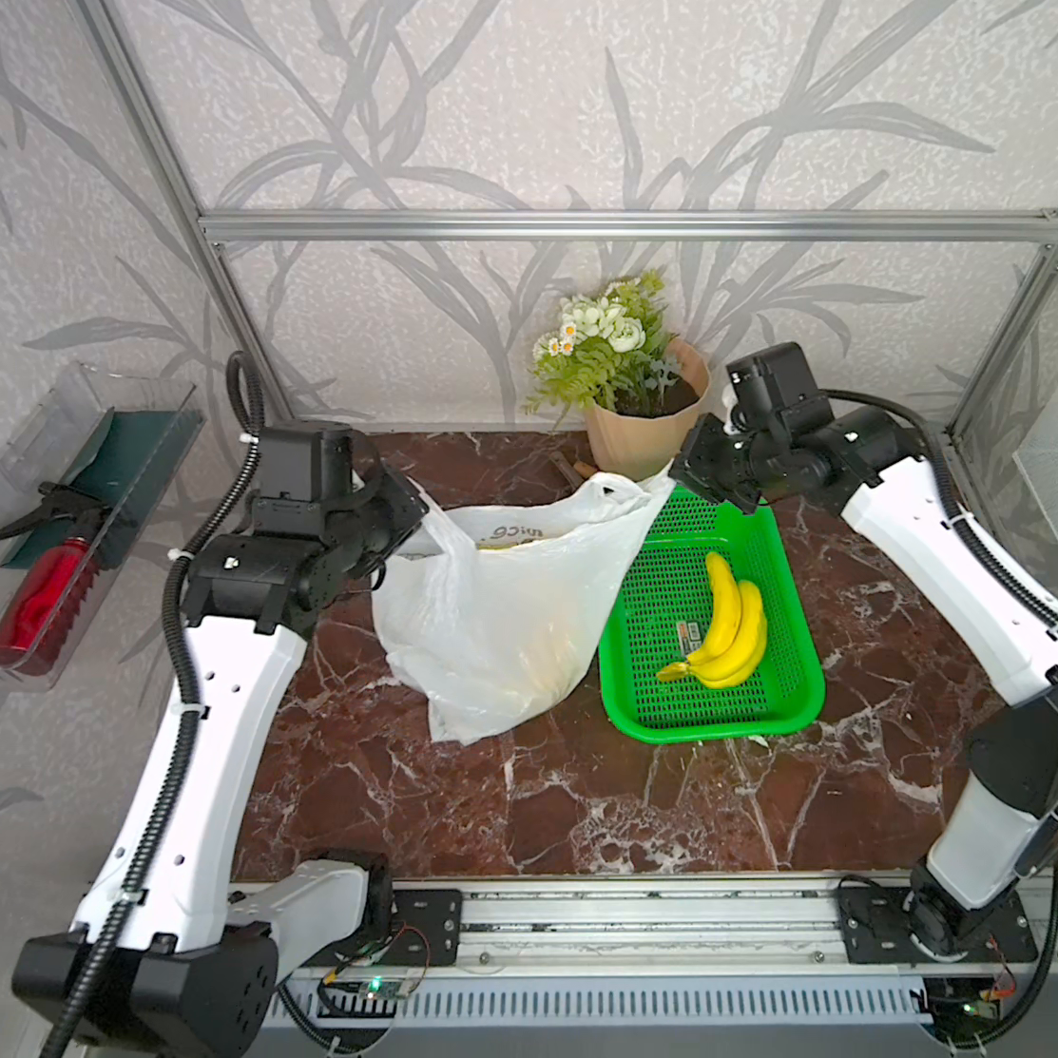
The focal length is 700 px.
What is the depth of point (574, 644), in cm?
85.7
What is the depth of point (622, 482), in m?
0.770
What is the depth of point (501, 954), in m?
0.741
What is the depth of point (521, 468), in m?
1.180
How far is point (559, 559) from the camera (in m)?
0.795
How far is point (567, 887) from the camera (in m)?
0.779
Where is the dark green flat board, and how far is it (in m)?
(128, 453), 0.778 m
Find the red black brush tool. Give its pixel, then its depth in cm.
(38, 614), 59.8 cm
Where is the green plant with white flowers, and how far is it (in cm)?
(611, 346), 92.6 cm
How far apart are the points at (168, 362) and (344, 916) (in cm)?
72.2
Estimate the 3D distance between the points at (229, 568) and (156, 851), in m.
0.165
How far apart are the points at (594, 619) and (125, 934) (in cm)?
53.8
